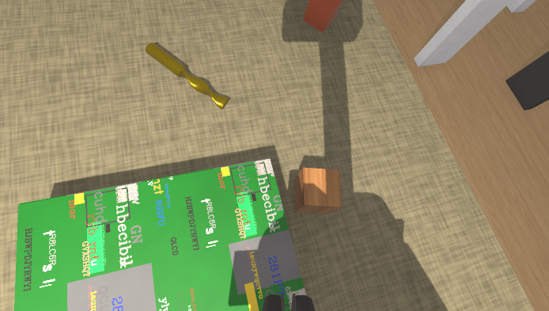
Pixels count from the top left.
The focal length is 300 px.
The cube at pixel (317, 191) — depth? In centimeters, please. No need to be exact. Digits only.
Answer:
24
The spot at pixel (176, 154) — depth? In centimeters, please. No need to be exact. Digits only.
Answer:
26
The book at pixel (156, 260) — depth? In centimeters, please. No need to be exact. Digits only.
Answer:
20
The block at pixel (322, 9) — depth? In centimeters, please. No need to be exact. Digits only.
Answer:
32
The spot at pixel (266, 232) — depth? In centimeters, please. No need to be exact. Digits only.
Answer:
22
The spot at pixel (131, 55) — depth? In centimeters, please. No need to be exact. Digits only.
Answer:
29
